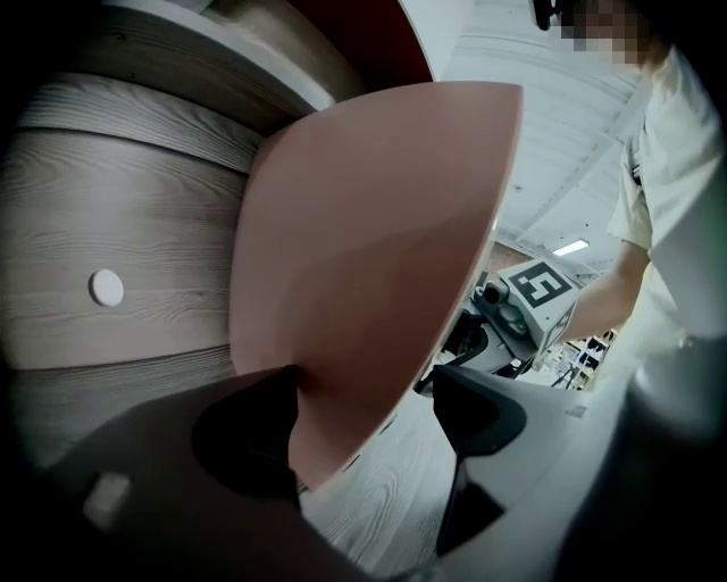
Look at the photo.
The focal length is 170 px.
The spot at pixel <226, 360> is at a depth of 23 cm.
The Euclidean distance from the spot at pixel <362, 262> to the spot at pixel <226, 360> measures 30 cm.
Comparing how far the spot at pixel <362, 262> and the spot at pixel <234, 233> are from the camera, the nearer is the spot at pixel <362, 262>.
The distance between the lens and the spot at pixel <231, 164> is 14 cm.
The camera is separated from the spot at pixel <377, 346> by 7 cm.
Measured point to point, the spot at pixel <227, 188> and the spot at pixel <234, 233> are 6 cm apart.
